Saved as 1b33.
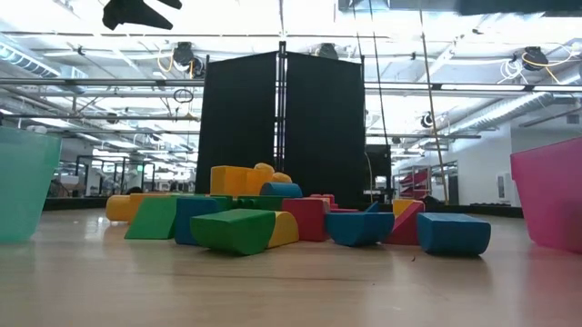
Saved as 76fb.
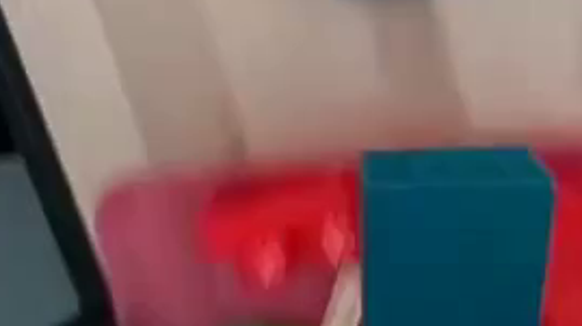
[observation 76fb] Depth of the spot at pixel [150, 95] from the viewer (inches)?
12.6 inches
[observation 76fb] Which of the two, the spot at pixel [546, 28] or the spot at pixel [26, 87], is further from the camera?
The spot at pixel [26, 87]
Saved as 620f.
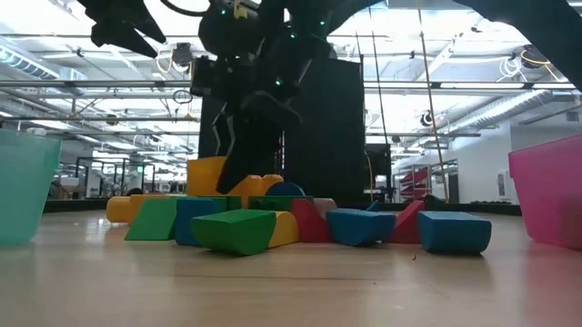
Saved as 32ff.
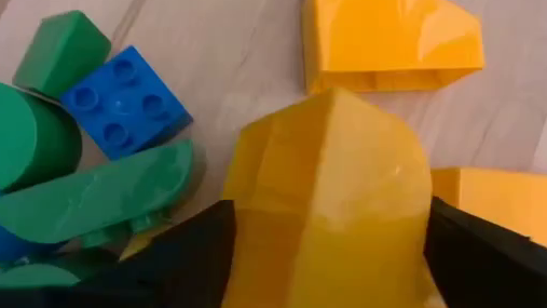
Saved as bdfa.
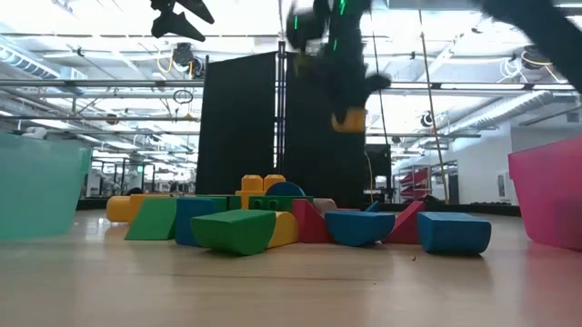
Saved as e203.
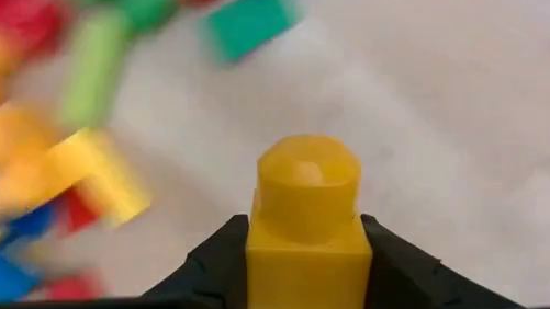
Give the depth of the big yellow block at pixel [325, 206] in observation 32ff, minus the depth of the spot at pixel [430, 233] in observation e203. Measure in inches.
-8.5 inches
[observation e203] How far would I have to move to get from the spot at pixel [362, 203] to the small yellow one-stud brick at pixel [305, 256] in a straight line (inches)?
8.4 inches
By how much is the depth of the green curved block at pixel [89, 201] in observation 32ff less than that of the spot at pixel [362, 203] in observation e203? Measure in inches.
6.9 inches
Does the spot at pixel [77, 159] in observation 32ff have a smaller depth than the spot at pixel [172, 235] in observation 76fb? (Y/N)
Y
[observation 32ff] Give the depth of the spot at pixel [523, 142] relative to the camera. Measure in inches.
6.1 inches
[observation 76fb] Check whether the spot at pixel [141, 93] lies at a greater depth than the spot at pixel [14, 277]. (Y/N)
N
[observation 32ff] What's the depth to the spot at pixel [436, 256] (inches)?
3.5 inches
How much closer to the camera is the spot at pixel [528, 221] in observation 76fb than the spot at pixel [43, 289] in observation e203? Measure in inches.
7.7 inches
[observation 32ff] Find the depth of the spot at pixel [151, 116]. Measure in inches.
4.8 inches
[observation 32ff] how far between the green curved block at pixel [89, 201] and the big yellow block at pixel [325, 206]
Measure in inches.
2.9 inches
